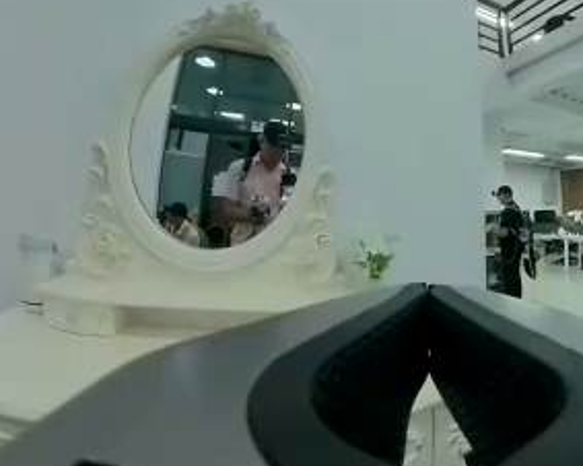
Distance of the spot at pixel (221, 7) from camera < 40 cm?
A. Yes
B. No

B

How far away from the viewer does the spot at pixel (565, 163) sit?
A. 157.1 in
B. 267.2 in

A

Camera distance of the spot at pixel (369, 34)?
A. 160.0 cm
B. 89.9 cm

B

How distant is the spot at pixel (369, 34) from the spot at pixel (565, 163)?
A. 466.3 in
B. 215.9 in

B

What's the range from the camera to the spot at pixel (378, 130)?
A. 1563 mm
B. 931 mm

B

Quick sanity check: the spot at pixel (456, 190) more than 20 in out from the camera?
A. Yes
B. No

A

